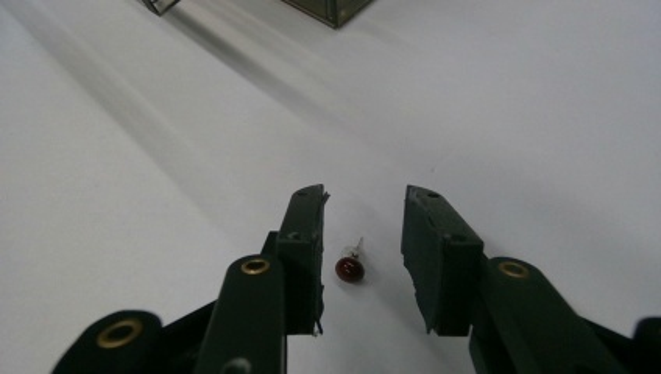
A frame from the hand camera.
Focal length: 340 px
The straight-line distance between the spot at (192,175) and the tiny red bulb at (349,270) is 4 inches.
The distance of the spot at (470,223) from the spot at (195,130) is about 6 inches.
From where the picture was taken, the tiny red bulb at (349,270) is about 5 inches away.
The depth of the spot at (195,130) is 7 inches.
The distance between the camera and the spot at (223,42) comes out to 8 inches.
The distance from the camera to the spot at (340,134) is 7 inches.
In the real scene, the spot at (340,134) and the spot at (440,186) are separated by 2 inches, point to point.
Along the camera's viewing axis, the spot at (586,116) is 6 inches out.
